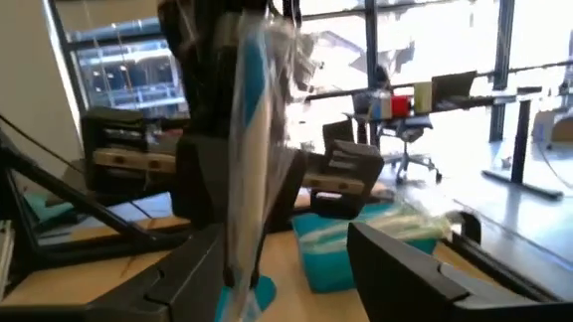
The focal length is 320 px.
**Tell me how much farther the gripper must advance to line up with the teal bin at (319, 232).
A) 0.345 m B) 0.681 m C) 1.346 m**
A) 0.345 m

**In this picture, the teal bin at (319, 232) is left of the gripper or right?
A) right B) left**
A) right

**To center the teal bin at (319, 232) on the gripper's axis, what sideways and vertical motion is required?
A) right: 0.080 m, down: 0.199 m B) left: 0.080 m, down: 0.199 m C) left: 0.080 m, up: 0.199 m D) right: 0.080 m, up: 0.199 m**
A) right: 0.080 m, down: 0.199 m

